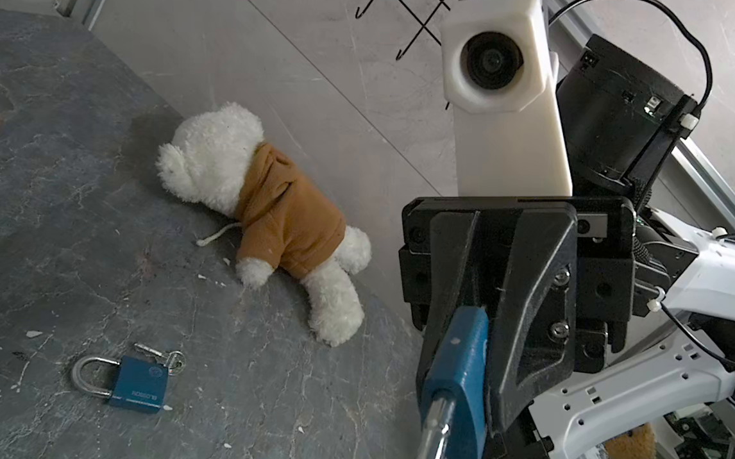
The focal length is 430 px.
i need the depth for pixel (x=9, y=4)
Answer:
About 62.0 cm.
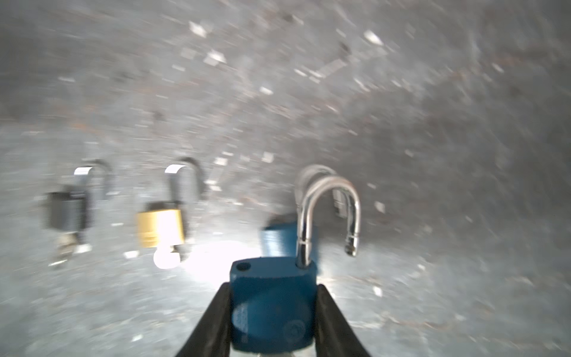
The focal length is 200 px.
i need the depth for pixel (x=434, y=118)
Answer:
About 12.9 cm.
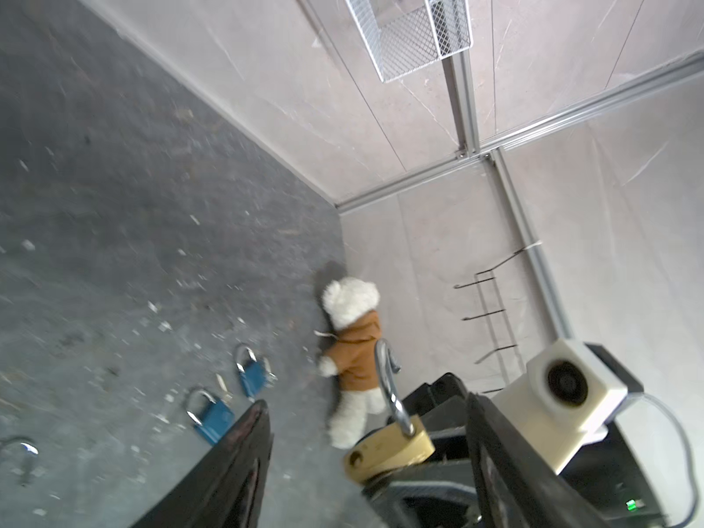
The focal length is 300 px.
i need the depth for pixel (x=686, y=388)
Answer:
About 51.8 cm.
